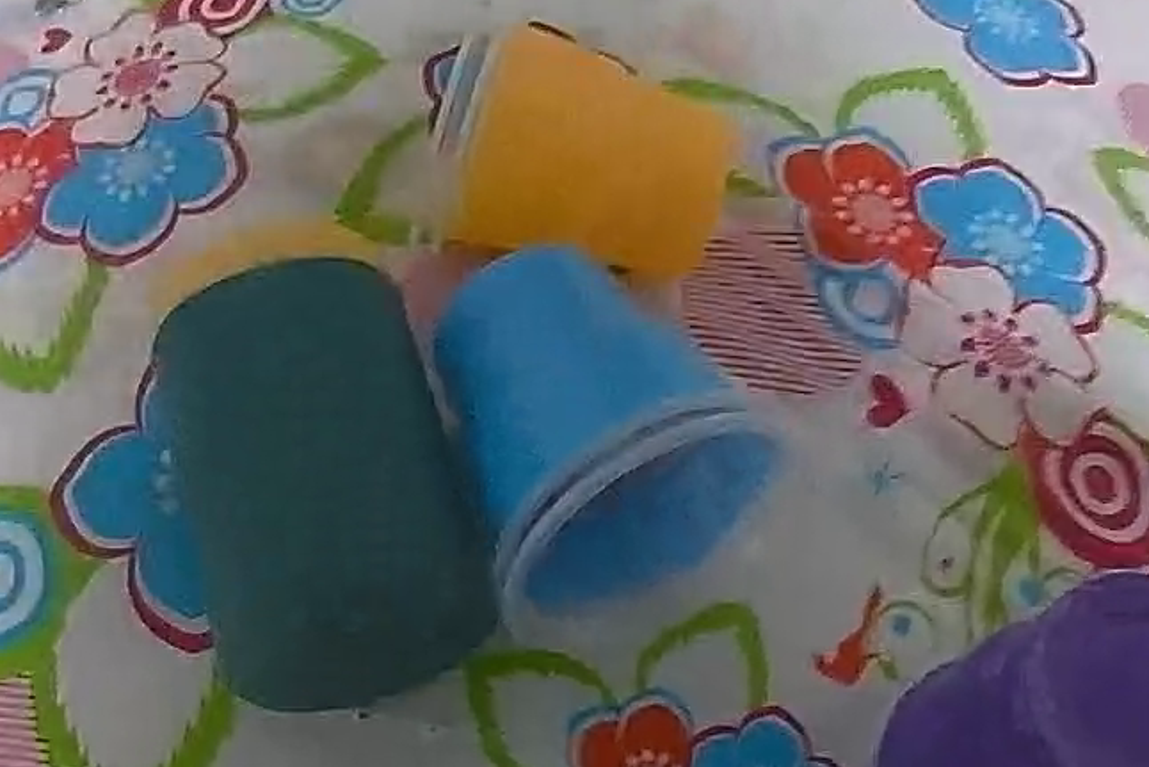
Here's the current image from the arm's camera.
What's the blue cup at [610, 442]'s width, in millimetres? 61 millimetres
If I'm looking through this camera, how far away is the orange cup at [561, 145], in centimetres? 28.5 centimetres
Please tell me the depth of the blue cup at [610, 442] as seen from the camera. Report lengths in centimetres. 21.8 centimetres
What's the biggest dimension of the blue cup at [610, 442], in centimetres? 9.0 centimetres
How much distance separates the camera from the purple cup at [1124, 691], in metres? 0.193 metres
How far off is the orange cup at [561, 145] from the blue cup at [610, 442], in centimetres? 10.6 centimetres
